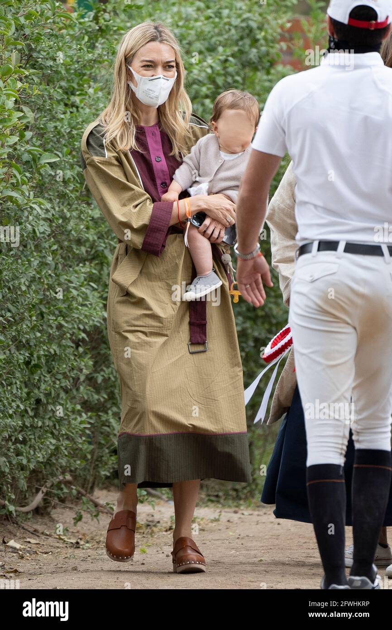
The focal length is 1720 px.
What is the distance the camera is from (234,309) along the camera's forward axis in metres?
13.1

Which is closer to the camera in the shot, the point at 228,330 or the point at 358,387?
the point at 358,387

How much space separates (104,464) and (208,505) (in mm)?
2216

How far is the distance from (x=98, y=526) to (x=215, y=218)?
3940 millimetres

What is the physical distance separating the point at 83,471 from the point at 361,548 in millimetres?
5922

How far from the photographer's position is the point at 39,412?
9117mm

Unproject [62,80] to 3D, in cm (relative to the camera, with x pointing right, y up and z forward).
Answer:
(-74, 130, 956)

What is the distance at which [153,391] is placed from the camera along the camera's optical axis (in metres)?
7.04

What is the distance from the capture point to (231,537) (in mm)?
10180

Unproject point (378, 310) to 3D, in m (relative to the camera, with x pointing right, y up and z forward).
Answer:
(0.50, 0.01, 4.77)

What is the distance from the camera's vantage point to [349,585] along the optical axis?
15.9 feet

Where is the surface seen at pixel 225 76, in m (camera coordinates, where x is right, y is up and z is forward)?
(0.22, 1.81, 13.12)

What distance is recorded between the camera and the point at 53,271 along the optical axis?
9.10 metres

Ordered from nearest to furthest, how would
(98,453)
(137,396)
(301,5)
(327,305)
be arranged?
(327,305) < (137,396) < (98,453) < (301,5)

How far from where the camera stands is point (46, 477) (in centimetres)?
967

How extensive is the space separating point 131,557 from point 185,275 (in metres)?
1.22

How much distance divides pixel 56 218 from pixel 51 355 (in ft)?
2.48

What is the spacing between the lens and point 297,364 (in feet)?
16.4

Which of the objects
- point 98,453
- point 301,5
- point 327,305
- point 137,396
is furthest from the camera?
point 301,5

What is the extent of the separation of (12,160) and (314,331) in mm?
3674

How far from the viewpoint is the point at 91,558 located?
337 inches
